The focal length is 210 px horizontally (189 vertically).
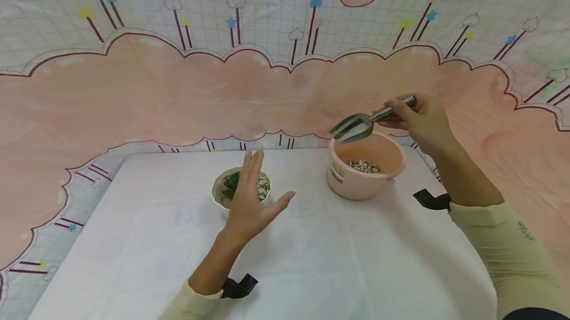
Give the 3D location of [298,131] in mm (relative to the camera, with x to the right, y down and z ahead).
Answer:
(24, -103, 691)

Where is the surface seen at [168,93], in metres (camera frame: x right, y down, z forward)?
(-0.303, -0.184, 0.530)

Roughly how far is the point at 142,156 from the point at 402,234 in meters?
0.800

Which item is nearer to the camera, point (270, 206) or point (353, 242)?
point (270, 206)

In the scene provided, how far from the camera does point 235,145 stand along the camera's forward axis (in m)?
0.713

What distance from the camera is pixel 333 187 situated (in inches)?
24.45

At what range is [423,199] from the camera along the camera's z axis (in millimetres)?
400

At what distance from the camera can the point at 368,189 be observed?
1.881 ft

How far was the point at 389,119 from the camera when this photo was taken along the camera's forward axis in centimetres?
42.9

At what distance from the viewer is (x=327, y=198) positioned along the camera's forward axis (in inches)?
24.27

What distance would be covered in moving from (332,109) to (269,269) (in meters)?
0.498

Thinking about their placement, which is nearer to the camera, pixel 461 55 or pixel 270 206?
pixel 270 206

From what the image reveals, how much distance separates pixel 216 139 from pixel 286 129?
228 millimetres

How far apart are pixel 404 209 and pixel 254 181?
0.462 metres

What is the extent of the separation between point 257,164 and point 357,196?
33.3 centimetres

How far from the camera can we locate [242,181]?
0.377m

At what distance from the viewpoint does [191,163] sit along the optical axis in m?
0.650

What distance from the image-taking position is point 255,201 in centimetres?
34.3

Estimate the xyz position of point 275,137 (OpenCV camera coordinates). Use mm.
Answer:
(-50, -82, 703)

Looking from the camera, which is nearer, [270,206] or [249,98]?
[270,206]

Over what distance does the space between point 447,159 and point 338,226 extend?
12.54 inches
